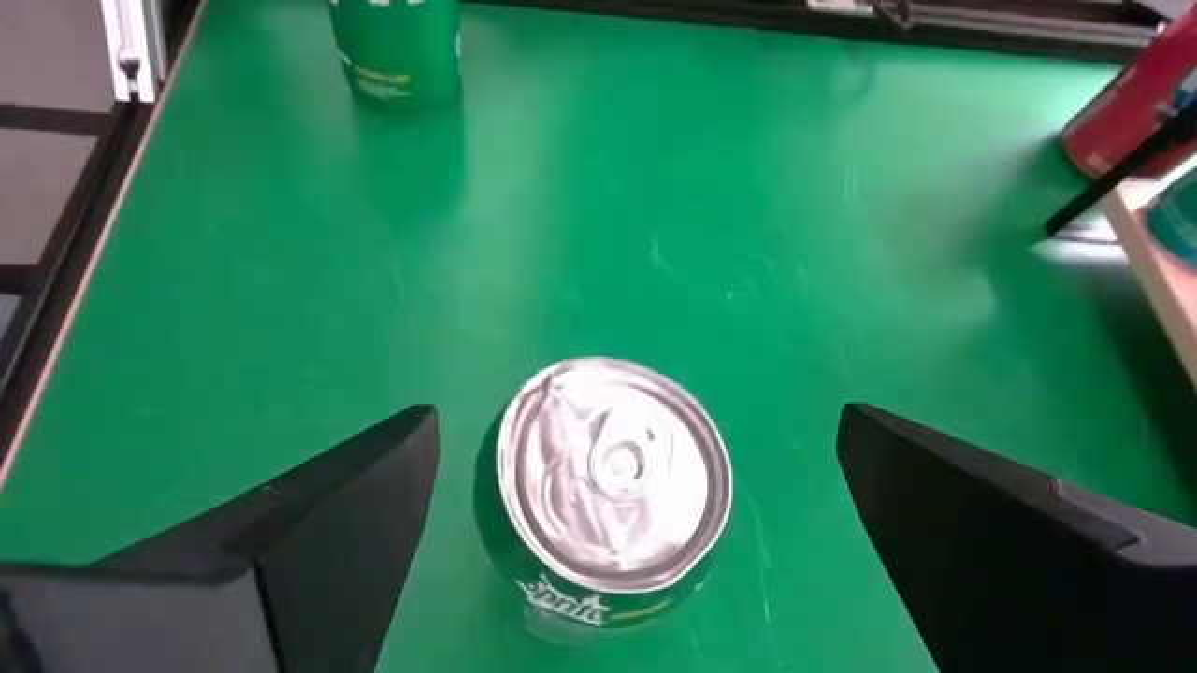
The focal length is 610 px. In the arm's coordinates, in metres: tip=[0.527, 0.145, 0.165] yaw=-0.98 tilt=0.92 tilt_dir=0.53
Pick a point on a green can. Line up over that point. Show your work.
Green can: at (616, 473)
Where the gripper would land: (632, 484)
Gap right in the picture: about -0.005 m
Gap up in the picture: about 0.002 m
Picture right, in the arm's axes = (cos(yaw), sin(yaw)) = (cos(-0.98), sin(-0.98)) = (0.557, -0.830)
Picture up, in the arm's axes = (-sin(yaw), cos(yaw)) = (0.830, 0.557)
Move = gap right * picture right + gap up * picture up = -0.005 * (0.557, -0.830) + 0.002 * (0.830, 0.557) = (-0.001, 0.005) m
Goal = tip + move = (0.527, 0.145) + (-0.001, 0.005) = (0.526, 0.150) m
Distance to move = sqrt((-0.001)^2 + 0.005^2) = 0.005 m
Lined up already (within 0.02 m)? 0.005 < 0.02, so yes
